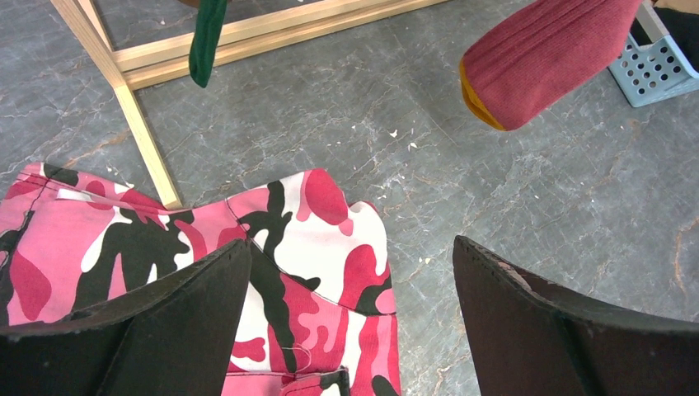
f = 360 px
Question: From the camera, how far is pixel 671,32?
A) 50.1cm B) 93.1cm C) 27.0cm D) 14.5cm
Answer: A) 50.1cm

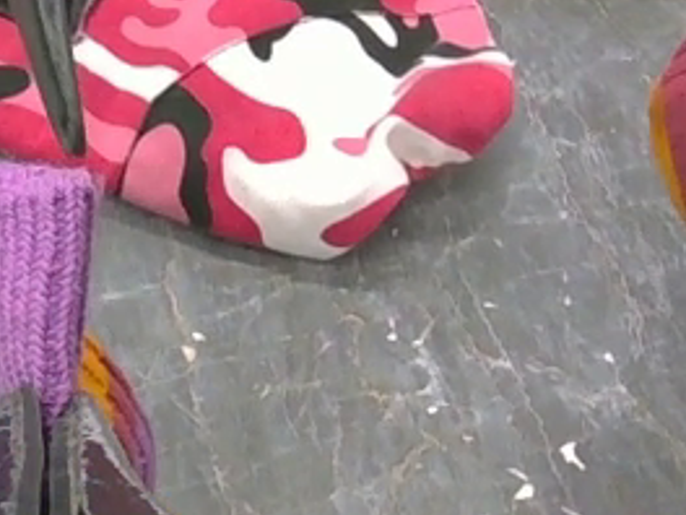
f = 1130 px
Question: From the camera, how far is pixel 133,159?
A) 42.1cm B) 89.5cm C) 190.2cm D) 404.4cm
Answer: A) 42.1cm

